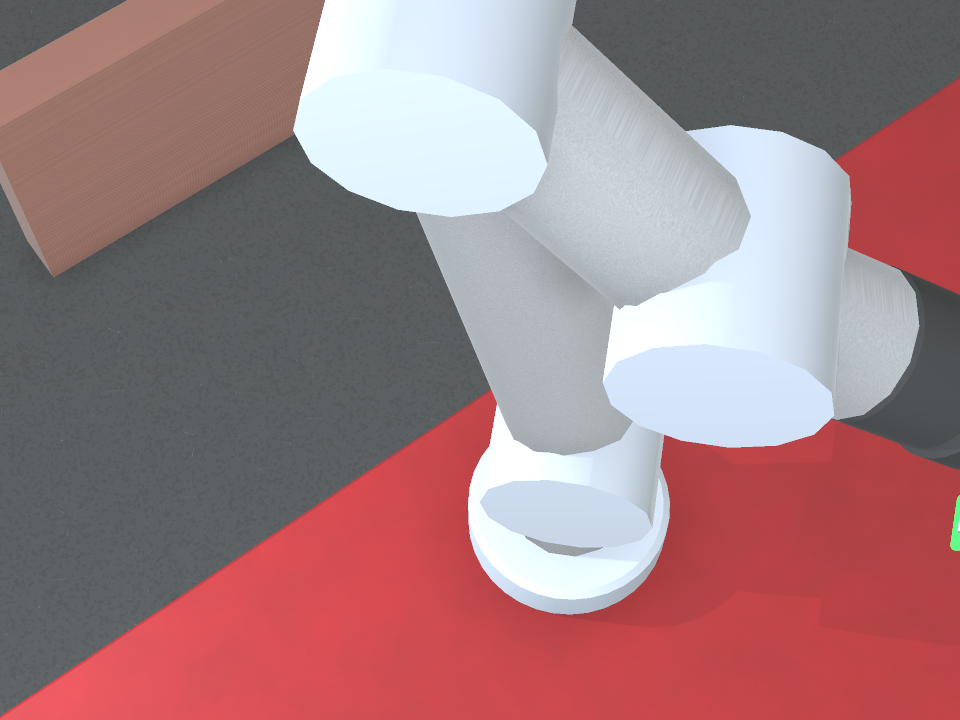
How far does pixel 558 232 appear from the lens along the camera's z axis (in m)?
0.621

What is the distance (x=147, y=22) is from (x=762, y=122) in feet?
2.693

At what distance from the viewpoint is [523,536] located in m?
0.967

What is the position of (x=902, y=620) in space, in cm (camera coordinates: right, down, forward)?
(24.3, 15.0, 98.2)

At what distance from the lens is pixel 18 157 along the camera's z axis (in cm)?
192.0

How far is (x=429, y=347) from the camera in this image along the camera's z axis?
2106 millimetres

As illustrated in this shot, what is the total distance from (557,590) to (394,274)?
4.037ft

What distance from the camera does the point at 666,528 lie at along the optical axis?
3.194ft

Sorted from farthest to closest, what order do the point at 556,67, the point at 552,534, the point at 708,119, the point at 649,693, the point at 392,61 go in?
the point at 708,119
the point at 649,693
the point at 552,534
the point at 556,67
the point at 392,61

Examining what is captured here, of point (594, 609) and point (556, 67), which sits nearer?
point (556, 67)

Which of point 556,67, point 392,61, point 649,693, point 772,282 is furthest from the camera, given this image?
point 649,693

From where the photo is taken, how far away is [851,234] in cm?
109.6

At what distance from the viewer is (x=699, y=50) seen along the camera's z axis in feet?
7.564

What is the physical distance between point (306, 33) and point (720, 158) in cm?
150.1

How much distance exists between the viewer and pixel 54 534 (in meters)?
1.997

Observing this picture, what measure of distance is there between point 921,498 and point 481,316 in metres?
0.406

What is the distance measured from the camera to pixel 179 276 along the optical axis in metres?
2.150

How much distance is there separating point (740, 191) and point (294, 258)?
1.557 metres

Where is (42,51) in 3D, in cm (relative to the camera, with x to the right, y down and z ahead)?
(-48.7, -34.3, 190.0)

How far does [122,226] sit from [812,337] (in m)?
1.638

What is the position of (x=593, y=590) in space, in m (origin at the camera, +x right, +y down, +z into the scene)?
(0.063, 0.129, 0.955)

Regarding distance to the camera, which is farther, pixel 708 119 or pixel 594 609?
pixel 708 119

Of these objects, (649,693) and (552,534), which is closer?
(552,534)
